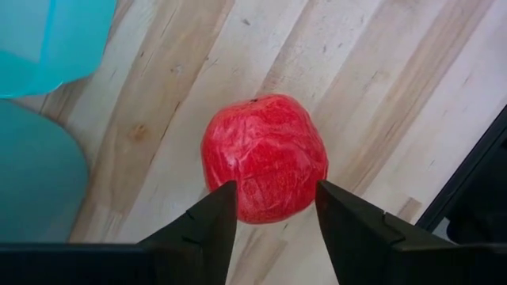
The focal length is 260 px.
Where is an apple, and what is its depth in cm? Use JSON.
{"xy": [264, 158], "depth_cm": 12.9}
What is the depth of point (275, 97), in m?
0.146
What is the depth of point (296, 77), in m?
0.193
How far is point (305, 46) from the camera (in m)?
0.187
